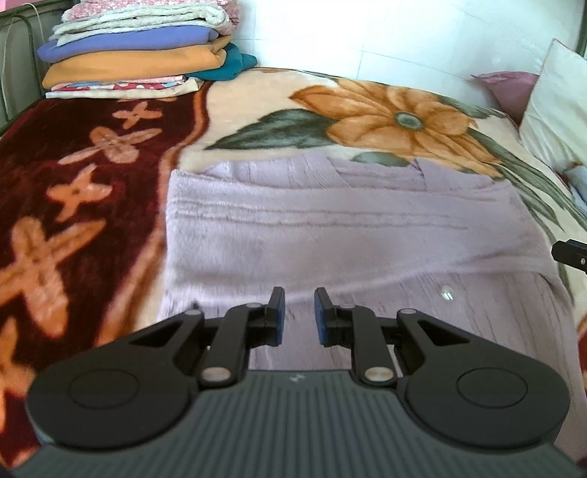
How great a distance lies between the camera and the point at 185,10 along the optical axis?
0.391 metres

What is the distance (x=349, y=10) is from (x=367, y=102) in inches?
13.50

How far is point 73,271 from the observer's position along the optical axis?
0.647 feet

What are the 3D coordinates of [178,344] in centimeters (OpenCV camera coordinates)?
(-3.3, 3.0, 7.0)

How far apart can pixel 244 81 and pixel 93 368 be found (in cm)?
62.7

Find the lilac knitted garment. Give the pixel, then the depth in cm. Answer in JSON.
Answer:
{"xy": [332, 236], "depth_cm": 25.4}

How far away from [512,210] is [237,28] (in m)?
0.795

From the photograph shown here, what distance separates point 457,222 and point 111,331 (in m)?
0.361

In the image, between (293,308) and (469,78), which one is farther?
(469,78)

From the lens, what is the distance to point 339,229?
261 millimetres

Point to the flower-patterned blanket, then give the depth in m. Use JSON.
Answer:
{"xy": [369, 108], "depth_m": 0.555}

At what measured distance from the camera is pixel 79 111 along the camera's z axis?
388mm

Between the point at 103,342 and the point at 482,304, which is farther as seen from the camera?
the point at 482,304

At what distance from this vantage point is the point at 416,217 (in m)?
0.285

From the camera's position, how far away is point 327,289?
219 mm

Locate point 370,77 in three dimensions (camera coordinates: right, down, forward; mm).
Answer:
(247, -518, 764)

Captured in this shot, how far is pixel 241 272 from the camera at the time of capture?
0.211m

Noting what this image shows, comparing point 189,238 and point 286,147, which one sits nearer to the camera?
point 189,238

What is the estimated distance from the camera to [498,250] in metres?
0.264
